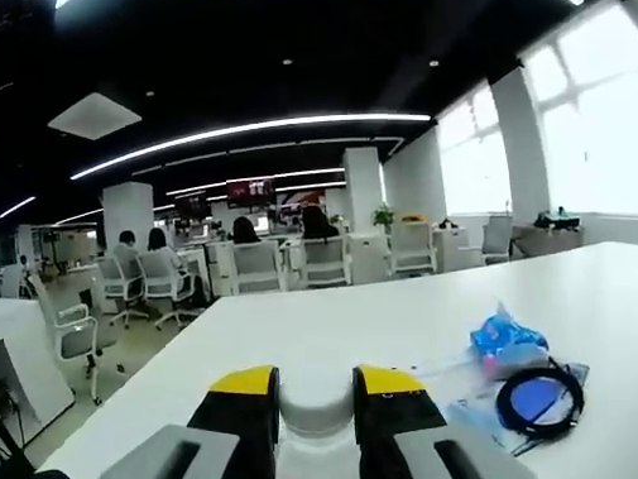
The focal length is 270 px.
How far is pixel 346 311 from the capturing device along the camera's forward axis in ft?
2.31

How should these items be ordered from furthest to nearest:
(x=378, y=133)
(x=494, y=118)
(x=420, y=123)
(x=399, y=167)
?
(x=399, y=167) > (x=378, y=133) > (x=420, y=123) > (x=494, y=118)

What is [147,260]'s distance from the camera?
278.4 cm

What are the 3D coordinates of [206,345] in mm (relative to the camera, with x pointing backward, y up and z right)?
(-534, -239, -255)

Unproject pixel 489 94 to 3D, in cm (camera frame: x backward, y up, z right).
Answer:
(-282.5, 209.2, 243.1)

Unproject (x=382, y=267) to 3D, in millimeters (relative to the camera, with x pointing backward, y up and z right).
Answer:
(-3064, -325, 739)

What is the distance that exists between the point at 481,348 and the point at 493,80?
386.6cm

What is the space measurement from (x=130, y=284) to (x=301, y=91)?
11.476ft

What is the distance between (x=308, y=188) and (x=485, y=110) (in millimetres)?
3649

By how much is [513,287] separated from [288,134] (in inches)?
193.35

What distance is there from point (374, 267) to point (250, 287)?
57.19 inches

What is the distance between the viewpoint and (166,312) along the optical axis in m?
3.08

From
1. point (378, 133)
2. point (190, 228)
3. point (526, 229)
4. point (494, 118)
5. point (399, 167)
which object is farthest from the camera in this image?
point (399, 167)

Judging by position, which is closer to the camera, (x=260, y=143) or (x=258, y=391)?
(x=258, y=391)

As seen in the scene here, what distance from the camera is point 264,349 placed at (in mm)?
514

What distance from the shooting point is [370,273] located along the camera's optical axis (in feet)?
10.04

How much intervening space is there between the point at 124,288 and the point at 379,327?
10.990 ft

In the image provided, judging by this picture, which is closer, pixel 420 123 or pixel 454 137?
pixel 454 137

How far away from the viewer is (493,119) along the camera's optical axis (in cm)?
289.3

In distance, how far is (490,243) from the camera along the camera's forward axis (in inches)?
93.62

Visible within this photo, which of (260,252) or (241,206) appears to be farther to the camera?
(241,206)

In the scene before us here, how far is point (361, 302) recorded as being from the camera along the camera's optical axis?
0.77 metres

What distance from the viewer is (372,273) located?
3.06 m
